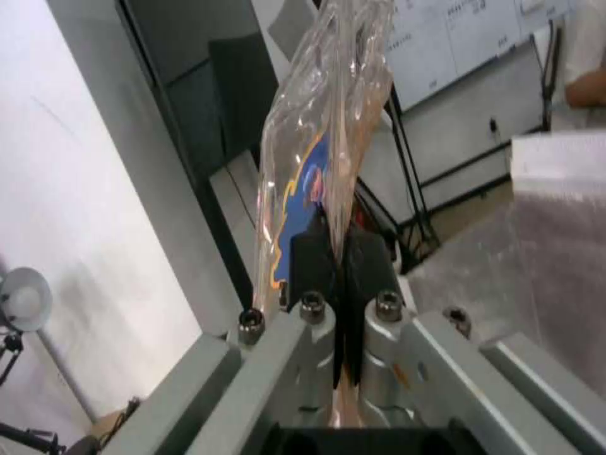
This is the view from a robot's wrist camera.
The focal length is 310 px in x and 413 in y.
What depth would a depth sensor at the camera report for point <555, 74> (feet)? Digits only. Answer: 5.3
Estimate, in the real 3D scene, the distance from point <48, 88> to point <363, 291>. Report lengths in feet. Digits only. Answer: 3.1
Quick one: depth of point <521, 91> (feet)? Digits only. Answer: 9.0
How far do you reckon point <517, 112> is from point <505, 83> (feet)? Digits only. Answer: 0.8
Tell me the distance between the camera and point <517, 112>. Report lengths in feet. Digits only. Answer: 9.2
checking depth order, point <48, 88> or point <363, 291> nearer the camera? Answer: point <363, 291>
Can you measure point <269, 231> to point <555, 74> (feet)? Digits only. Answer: 6.8
